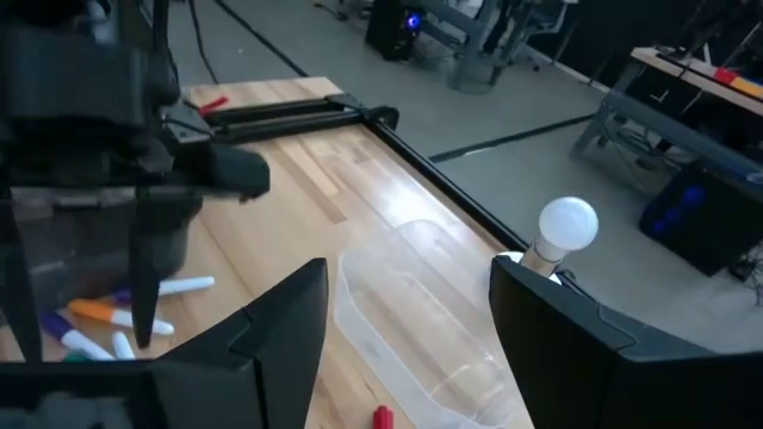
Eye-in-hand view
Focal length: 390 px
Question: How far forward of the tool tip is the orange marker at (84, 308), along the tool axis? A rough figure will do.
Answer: That'd be 186 mm.

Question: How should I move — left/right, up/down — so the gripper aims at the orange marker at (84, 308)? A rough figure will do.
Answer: 268 mm left and 141 mm down to line up with the orange marker at (84, 308).

